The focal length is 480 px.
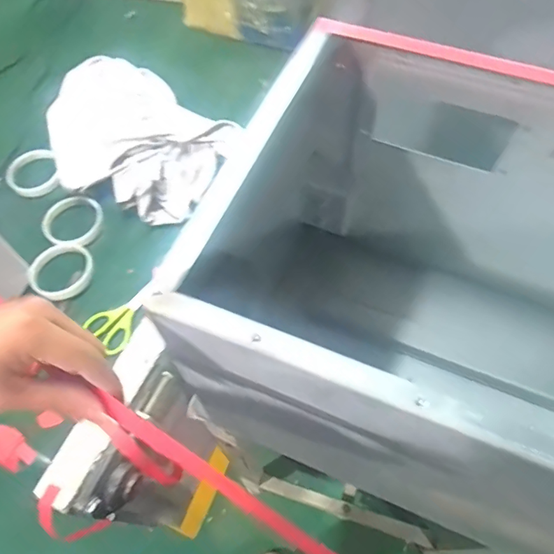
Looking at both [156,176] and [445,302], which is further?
[156,176]

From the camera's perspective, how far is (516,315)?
61.7 centimetres

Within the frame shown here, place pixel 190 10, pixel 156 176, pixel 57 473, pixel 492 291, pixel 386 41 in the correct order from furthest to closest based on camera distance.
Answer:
pixel 190 10
pixel 156 176
pixel 492 291
pixel 57 473
pixel 386 41

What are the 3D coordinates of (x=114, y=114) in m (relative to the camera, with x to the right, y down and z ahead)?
(-0.257, -0.257, 0.763)

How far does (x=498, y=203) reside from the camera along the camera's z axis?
50.5cm

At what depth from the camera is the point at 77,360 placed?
0.875 feet

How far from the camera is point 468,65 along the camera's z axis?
41.1 centimetres

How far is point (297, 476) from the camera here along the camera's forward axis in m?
1.23

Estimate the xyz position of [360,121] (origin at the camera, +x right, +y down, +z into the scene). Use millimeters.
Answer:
(85, -158, 491)

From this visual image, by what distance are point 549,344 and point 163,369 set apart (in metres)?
0.49

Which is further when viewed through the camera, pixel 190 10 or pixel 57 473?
pixel 190 10

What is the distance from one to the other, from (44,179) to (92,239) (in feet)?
0.54

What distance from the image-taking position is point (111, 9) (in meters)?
1.02

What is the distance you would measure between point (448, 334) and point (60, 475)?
0.49 meters

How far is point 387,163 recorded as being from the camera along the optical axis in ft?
1.76

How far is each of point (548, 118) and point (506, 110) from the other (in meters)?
0.03

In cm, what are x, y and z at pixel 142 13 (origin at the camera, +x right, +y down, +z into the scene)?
(-27.6, -54.0, 99.1)

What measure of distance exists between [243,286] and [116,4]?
2.465 feet

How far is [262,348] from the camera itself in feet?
0.92

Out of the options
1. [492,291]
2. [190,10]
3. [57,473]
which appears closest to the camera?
[57,473]

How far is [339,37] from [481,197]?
226mm

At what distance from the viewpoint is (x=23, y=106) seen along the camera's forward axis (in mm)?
927

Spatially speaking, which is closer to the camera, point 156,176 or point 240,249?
point 240,249
